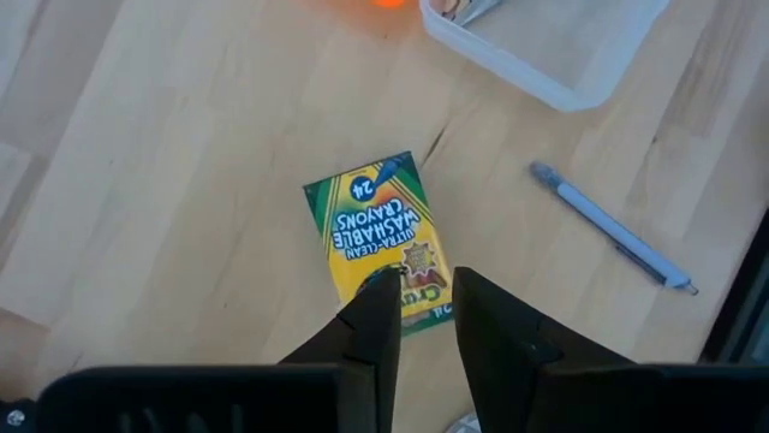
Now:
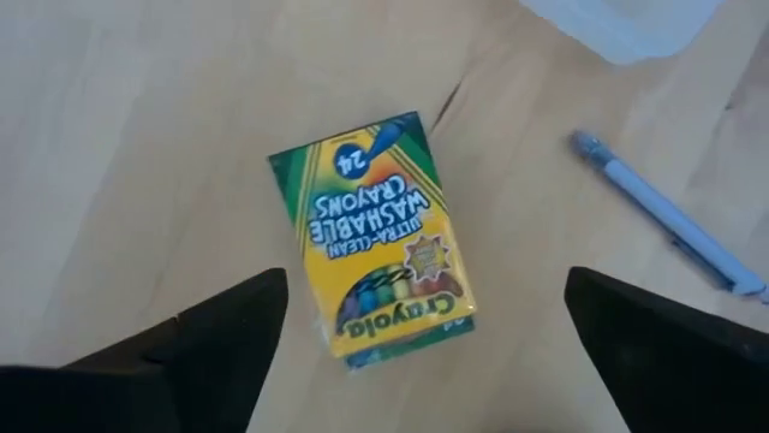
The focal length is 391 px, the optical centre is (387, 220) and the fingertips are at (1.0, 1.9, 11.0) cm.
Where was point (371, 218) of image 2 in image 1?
[377, 229]
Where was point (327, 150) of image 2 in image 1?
[345, 181]
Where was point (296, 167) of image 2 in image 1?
[322, 193]
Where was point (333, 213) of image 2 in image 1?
[349, 226]
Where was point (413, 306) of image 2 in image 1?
[409, 294]
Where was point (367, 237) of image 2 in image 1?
[374, 243]
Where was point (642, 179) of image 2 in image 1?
[587, 198]
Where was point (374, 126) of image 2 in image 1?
[378, 163]
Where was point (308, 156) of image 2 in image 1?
[331, 186]
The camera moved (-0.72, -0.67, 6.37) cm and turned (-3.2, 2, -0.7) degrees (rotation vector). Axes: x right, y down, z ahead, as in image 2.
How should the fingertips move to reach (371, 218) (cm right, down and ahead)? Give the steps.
In image 1: (377, 229)
Lens distortion: small
Corrected for the turn = (377, 229) rotated by (3.2, -2, 0.7) degrees = (363, 207)
Parallax in y = 207 - 218 = -11 px
Pixels from centre = 207 - 220 = -13 px
Depth = (focal length * move down - pixels from centre * move ahead) / parallax = (391 * (-0.67) - (-13) * 6.37) / (-11) = (-261.97 - (-82.81)) / (-11) = -179.16 / (-11) = 16.3 cm
Right of the camera = (x - centre x) * depth / focal length = (371 - 387) * 16.3 / 391 = -0.7 cm
Down from the camera = (y - centre y) * depth / focal length = (218 - 220) * 16.3 / 391 = -0.1 cm
From the fingertips = (right, down, depth) - fingertips = (-0.7, -0.1, 16.3) - (1.0, 1.9, 11.0) = (-1.7, -2.0, 5.3) cm
Between the fingers? no
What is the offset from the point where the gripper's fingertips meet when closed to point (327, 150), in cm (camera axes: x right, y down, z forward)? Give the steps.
In image 1: (345, 181)
Lens distortion: small
Corrected for the turn = (345, 181) rotated by (3.2, -2, 0.7) degrees = (331, 158)
Parallax in y = 158 - 150 = 8 px, too small to triangulate
Estimated depth ≈ 17.1 cm
Right of the camera = (x - centre x) * depth / focal length = (327 - 387) * 17.1 / 391 = -2.6 cm
Down from the camera = (y - centre y) * depth / focal length = (150 - 220) * 17.1 / 391 = -3.1 cm
From the fingertips = (right, down, depth) - fingertips = (-2.6, -3.1, 17.1) - (1.0, 1.9, 11.0) = (-3.6, -5.0, 6.1) cm
Between the fingers? no
